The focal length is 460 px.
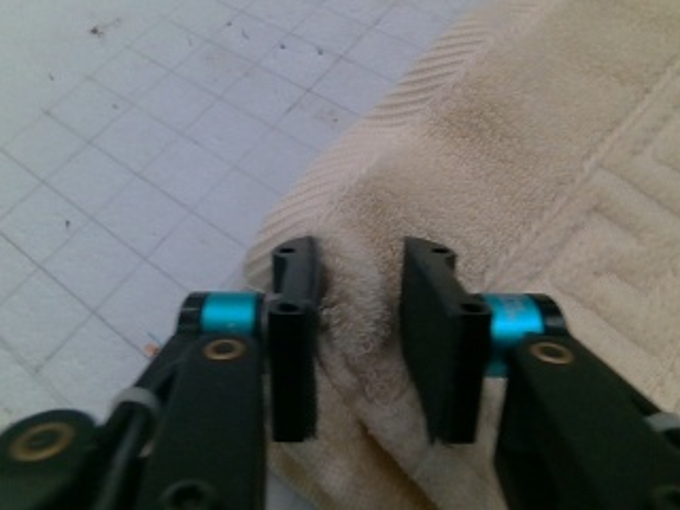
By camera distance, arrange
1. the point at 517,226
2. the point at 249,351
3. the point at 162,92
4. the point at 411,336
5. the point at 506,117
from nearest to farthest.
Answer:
the point at 249,351
the point at 411,336
the point at 517,226
the point at 506,117
the point at 162,92

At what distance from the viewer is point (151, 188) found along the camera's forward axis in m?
0.140

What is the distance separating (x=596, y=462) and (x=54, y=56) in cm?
20.4

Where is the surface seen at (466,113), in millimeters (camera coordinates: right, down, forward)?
(37, -41, 137)

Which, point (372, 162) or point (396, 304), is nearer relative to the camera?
point (396, 304)

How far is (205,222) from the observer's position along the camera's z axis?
0.442 ft

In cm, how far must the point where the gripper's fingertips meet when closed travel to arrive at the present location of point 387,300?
1.5

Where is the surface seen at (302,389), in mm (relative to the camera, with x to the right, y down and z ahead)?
(-6, 22, 76)

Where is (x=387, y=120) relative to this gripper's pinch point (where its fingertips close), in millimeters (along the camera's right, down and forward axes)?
(11, -48, 25)

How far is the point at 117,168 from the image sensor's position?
0.471ft

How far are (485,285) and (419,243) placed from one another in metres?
0.019

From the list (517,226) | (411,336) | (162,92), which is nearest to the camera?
(411,336)

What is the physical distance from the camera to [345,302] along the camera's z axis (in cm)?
9.9

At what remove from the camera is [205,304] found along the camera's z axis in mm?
81

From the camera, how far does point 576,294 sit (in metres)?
0.104

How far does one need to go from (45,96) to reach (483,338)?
0.551 ft

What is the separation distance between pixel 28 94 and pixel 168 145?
6.1 cm

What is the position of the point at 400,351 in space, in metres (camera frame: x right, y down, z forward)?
(0.012, 0.020, 0.096)

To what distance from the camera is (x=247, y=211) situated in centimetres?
13.7

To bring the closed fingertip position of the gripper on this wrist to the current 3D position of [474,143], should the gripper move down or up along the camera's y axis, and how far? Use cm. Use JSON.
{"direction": "up", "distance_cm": 3.9}

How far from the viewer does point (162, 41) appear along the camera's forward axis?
0.561ft

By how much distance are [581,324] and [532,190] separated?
0.038 meters

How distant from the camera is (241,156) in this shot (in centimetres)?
14.6

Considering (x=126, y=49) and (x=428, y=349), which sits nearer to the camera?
(x=428, y=349)

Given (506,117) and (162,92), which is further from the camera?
(162,92)

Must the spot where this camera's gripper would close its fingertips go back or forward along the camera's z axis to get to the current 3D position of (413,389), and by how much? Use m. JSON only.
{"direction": "back", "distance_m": 0.021}

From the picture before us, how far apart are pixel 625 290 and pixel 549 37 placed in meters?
0.102
